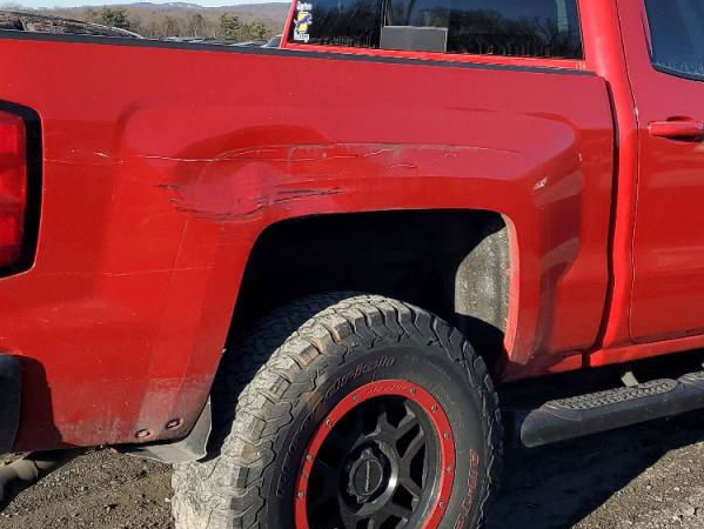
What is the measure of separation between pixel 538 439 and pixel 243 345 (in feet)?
3.30

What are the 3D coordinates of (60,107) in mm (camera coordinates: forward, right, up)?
(2528, -627, 340)

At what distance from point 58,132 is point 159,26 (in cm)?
1834

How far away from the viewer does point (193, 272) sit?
275 centimetres

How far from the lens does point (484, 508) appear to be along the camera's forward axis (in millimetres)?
3294

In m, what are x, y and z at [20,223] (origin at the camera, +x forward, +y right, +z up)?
(2.54, -0.71, 0.09)

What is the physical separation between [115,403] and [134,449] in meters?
0.24

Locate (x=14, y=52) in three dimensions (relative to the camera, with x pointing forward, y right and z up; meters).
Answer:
(2.50, -0.72, 0.45)

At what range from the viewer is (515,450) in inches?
186

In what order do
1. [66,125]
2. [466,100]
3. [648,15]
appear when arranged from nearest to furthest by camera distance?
[66,125], [466,100], [648,15]

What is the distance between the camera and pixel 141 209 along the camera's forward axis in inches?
104

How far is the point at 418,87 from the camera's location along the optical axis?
3.10 m

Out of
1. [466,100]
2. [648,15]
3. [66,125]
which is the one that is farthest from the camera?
[648,15]

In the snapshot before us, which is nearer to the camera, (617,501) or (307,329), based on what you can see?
(307,329)

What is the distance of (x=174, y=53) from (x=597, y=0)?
1592 millimetres

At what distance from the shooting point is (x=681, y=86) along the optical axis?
3.74 m

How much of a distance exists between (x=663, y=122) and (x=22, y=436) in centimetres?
214

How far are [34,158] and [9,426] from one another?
594 mm

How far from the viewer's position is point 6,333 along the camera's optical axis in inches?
102

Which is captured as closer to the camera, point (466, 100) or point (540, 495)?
point (466, 100)

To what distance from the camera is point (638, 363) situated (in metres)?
5.09

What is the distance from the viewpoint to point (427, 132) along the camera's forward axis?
308 cm

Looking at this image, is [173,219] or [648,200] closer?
[173,219]
